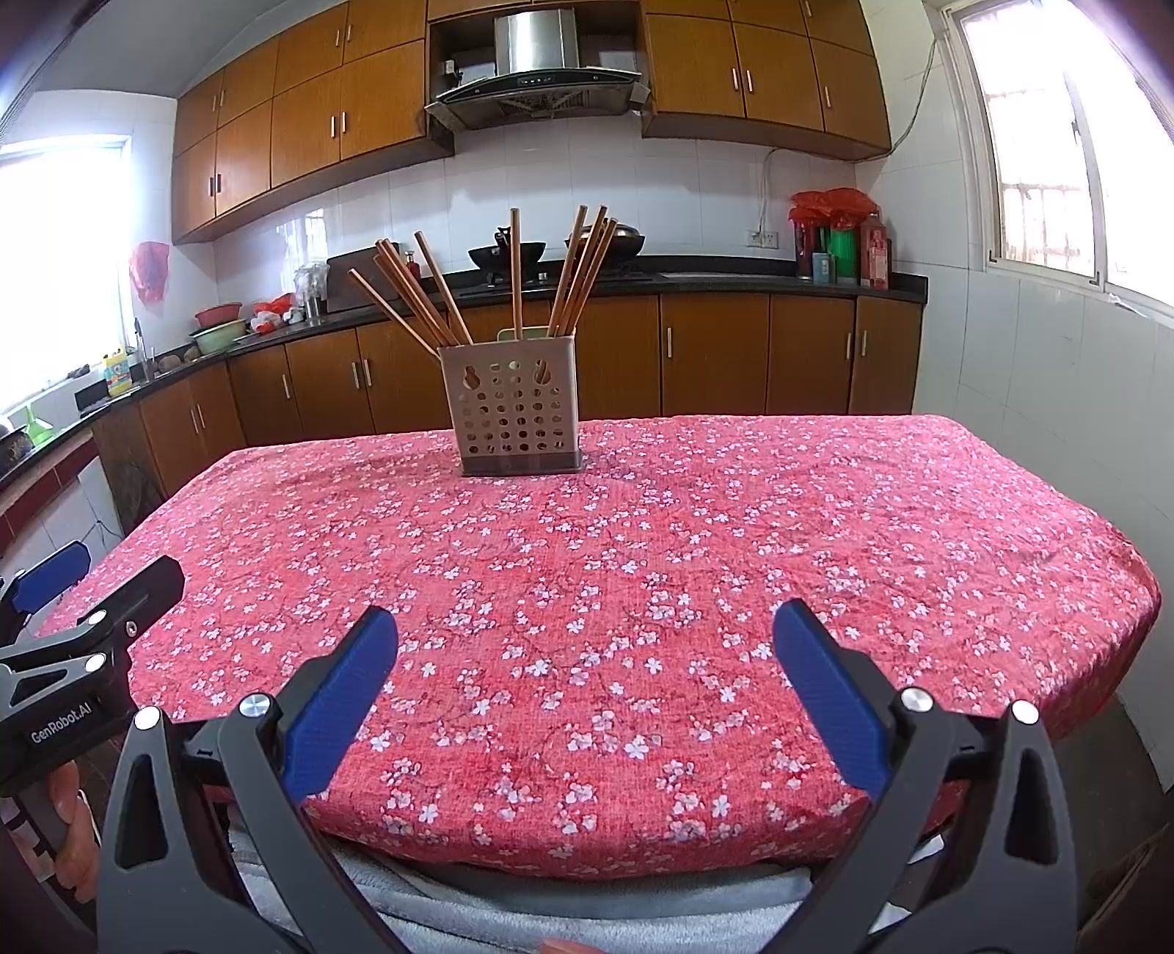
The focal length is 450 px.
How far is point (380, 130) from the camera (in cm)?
131.4
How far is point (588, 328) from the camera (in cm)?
153.4
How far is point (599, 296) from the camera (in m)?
1.482
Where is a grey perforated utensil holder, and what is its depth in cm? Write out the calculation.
Location: (511, 392)
Edges: (450, 412), (577, 403)
Apparent size = √((577 - 450)² + (412 - 403)²) = 127 px
True size ≈ 12.9 cm
Depth = focal length · true size / apparent size = 450 · 12.9 / 127 = 45.7 cm
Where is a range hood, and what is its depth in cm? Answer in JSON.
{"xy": [585, 91], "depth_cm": 131.8}
